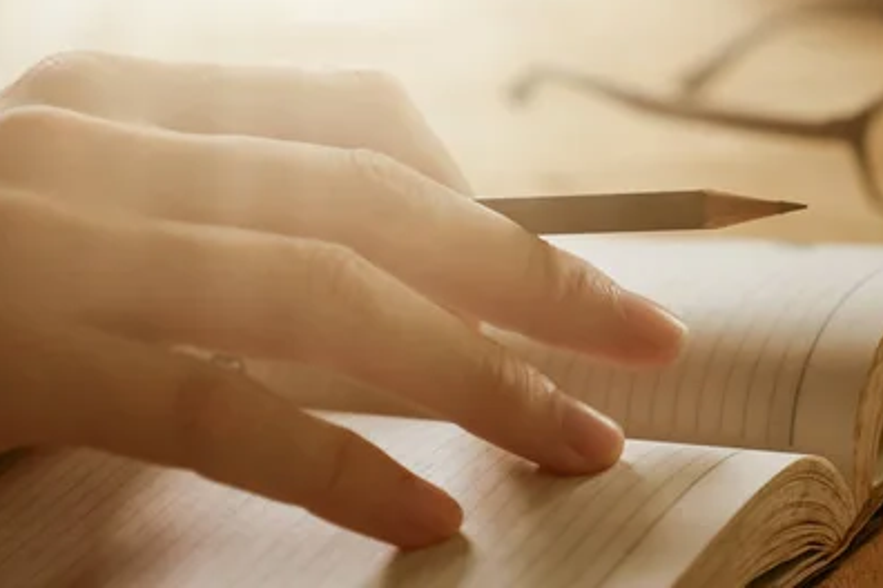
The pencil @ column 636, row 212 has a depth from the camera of 483 mm.
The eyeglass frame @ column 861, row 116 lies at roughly 742 mm from the camera.
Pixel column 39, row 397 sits 457 mm from the camera.
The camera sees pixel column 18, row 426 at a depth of 460 mm.
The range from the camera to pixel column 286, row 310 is 467 mm.
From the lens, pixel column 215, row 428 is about 459 mm away.
